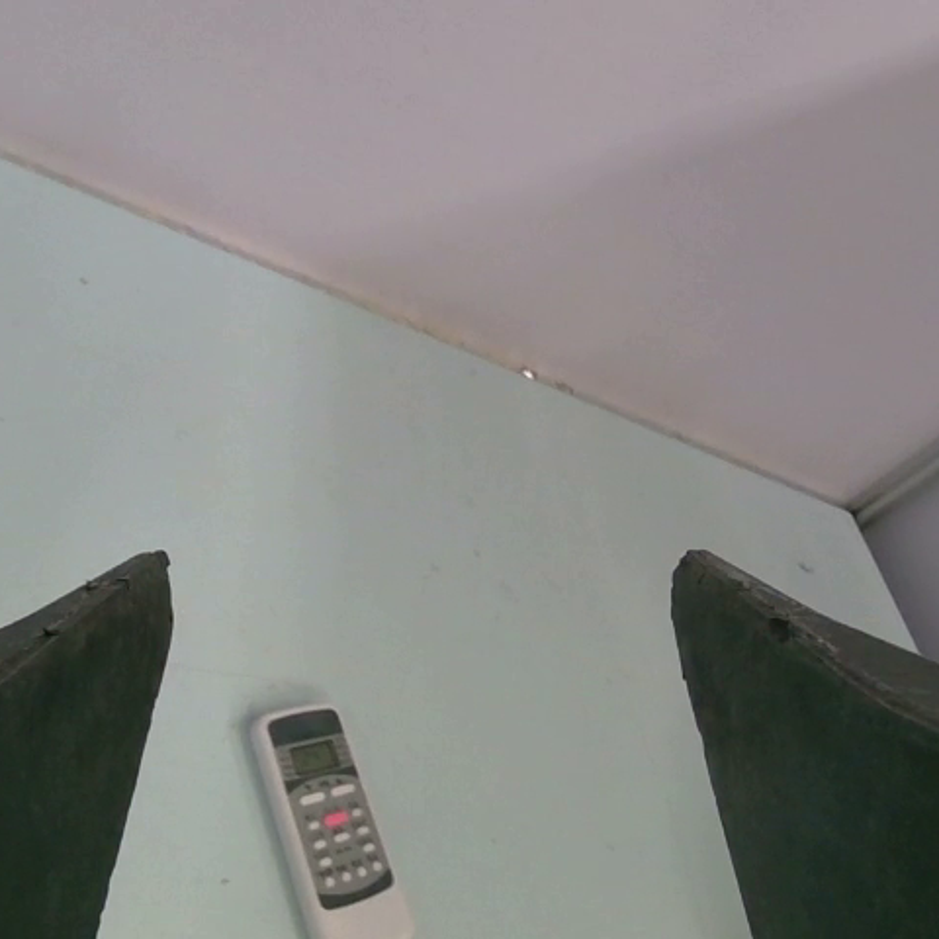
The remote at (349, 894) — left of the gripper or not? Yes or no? Yes.
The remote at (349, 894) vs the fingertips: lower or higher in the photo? Lower.
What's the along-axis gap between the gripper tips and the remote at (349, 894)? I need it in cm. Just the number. 2.8
